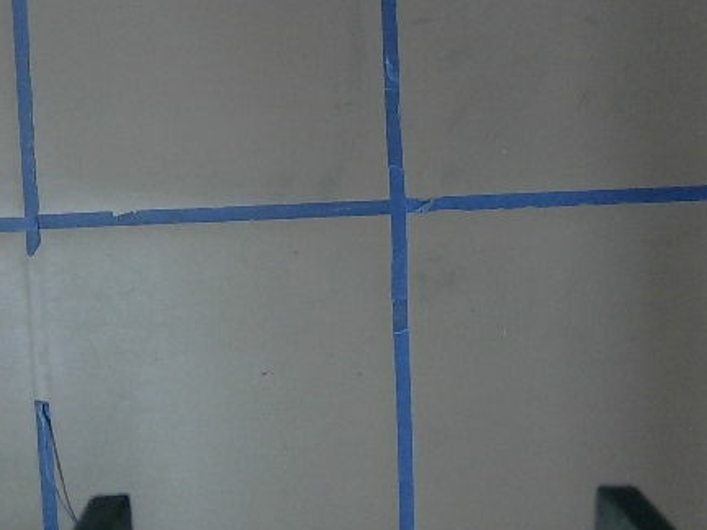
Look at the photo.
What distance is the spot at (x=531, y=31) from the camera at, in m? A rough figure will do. 0.50 m
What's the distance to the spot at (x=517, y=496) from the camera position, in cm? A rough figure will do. 54 cm
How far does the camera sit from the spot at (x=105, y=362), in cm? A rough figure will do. 51 cm
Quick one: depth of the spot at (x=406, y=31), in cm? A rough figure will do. 50 cm
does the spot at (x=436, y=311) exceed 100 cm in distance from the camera no
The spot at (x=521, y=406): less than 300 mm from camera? no
